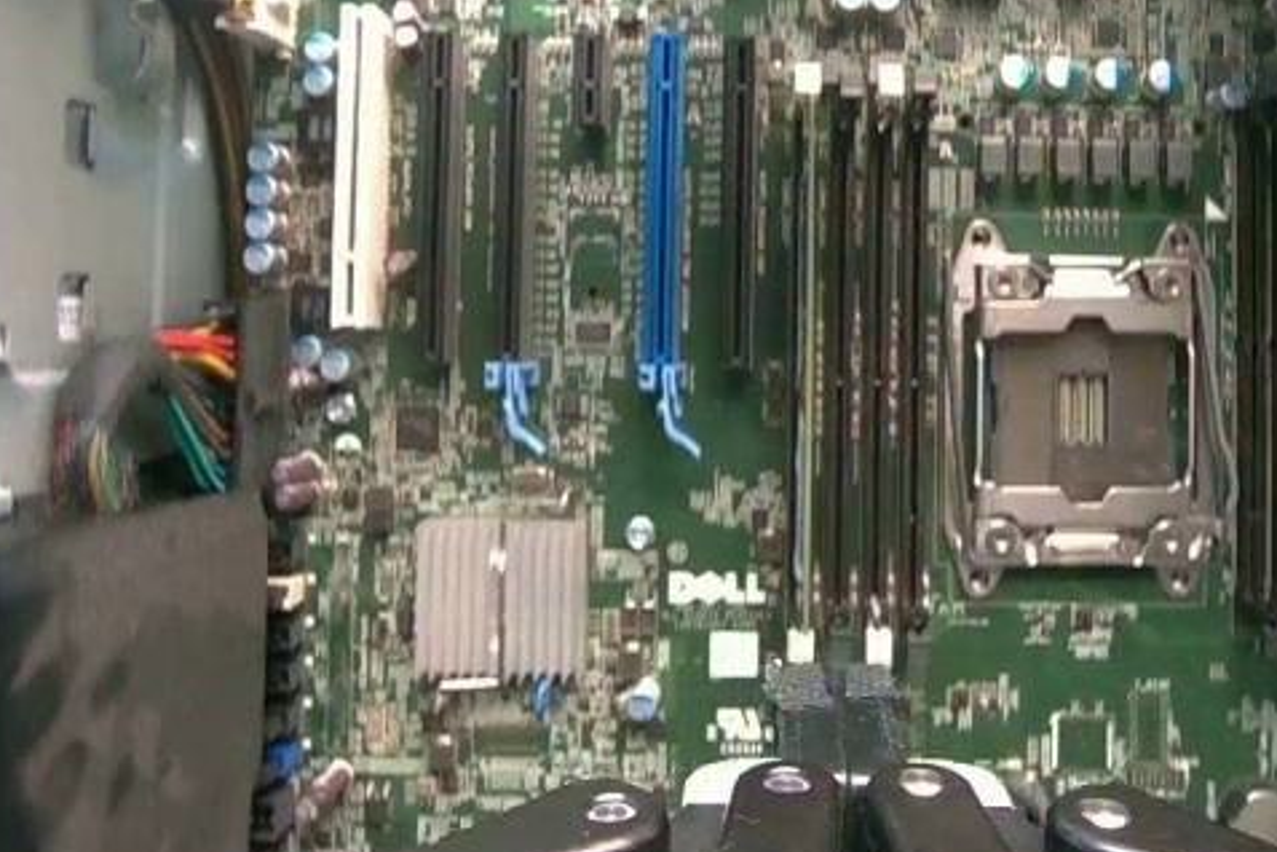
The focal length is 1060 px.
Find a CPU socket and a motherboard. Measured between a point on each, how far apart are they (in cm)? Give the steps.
CPU socket: at (1069, 373), depth ≈ 29.2 cm
Motherboard: at (849, 290), depth ≈ 29.2 cm
Gap across the image ≈ 6.5 cm
Depth gap = 29.2 − 29.2 = 0.0 cm
Total distance = √(gap across the image² + depth gap²) = √(6.5² + 0.0²) = 6.5 cm
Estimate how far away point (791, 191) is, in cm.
29.5
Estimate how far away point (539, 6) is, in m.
0.296
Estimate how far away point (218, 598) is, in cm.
24.1
